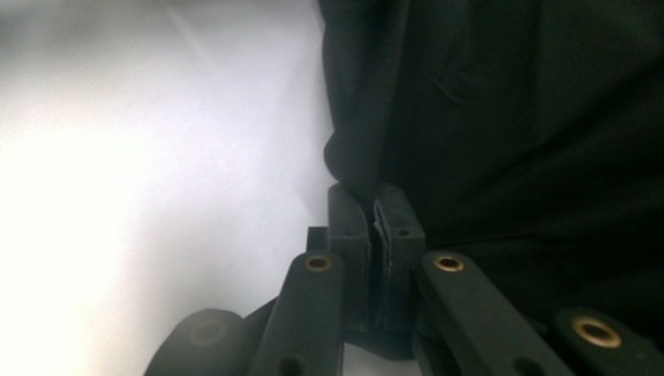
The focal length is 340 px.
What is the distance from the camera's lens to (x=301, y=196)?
12.8cm

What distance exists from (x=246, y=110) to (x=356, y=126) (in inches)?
2.19

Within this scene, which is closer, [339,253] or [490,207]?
[339,253]

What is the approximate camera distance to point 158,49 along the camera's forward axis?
0.17m

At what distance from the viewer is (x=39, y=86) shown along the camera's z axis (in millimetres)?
168

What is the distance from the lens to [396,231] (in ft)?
0.25

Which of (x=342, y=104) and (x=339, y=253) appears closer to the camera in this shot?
(x=339, y=253)

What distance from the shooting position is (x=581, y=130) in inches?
4.63

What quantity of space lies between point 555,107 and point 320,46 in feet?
0.34

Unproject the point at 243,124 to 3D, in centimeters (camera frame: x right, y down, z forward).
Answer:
(-3.8, -2.7, 14.6)

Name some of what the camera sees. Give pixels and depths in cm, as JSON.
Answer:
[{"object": "black cloth", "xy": [531, 118], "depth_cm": 12.5}]

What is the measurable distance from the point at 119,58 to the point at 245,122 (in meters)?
0.09

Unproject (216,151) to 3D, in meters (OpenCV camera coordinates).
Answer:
(-0.047, -0.015, 0.140)

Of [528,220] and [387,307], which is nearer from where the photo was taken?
[387,307]

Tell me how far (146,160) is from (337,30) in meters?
0.10

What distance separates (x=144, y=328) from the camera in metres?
0.11

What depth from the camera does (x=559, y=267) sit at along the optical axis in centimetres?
10.0

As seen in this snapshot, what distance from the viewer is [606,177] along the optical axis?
0.348ft
